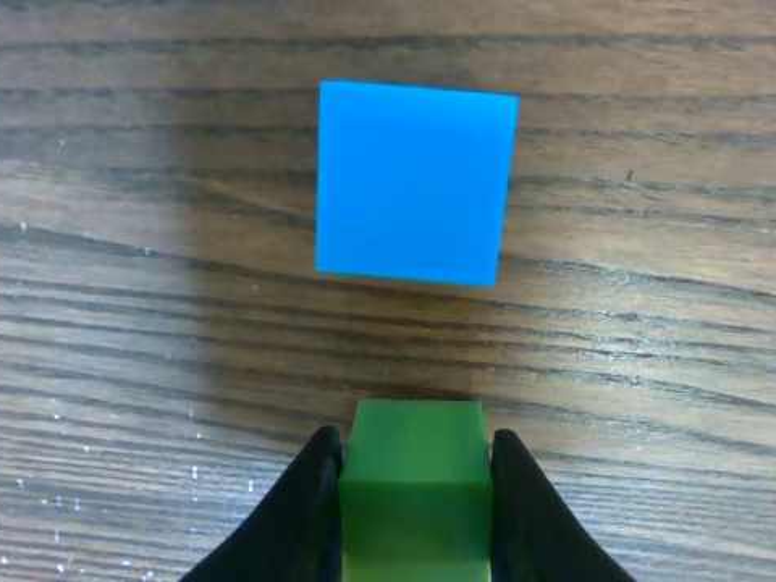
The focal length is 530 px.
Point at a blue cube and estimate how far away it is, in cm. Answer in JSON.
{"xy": [414, 139], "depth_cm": 7.1}
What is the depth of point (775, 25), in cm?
8.9
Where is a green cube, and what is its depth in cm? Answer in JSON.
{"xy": [414, 485], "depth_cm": 8.3}
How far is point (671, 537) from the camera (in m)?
0.120
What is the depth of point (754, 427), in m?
0.110
